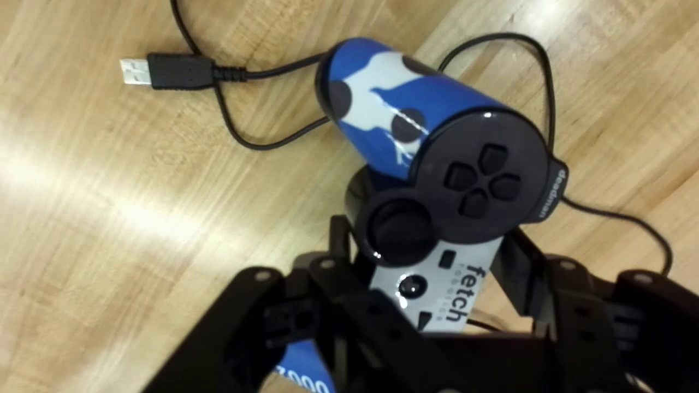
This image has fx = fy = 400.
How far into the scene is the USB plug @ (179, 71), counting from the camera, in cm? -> 18.8 centimetres.
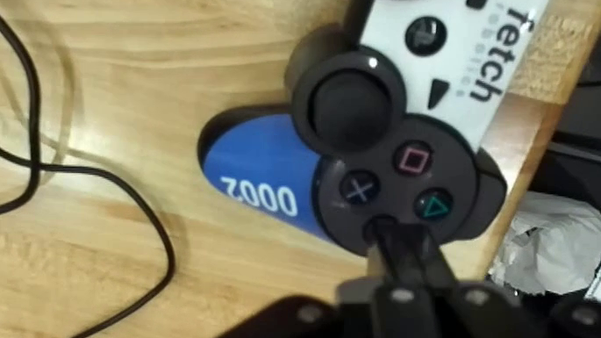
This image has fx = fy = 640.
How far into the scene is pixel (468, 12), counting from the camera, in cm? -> 16.8 centimetres.
